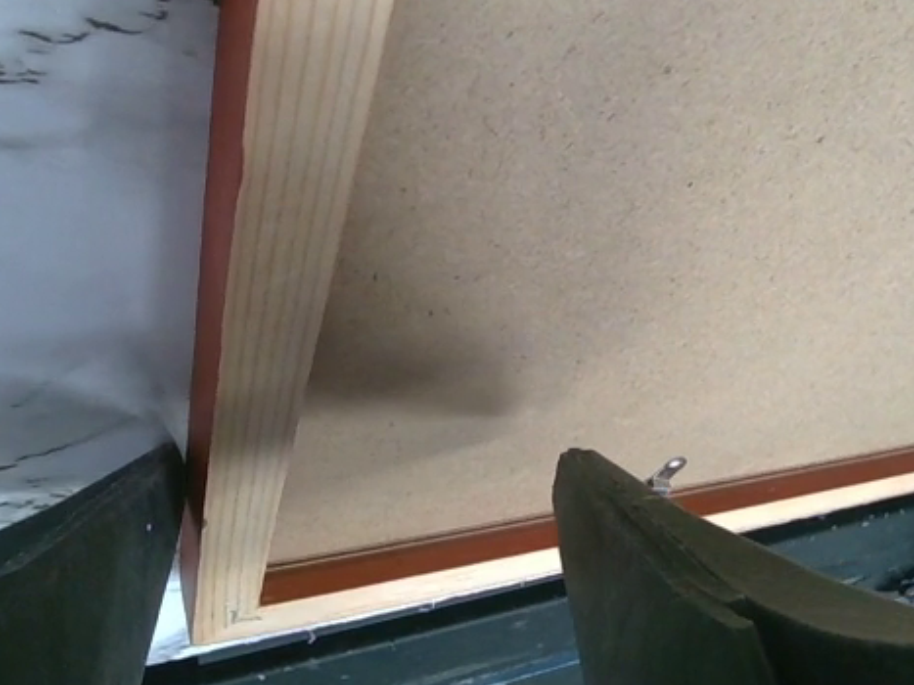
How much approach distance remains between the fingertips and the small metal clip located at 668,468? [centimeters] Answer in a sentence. Measured along the approach axis, the fingertips are short of the small metal clip located at 668,468 by 4.0cm.
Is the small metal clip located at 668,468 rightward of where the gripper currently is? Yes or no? Yes.
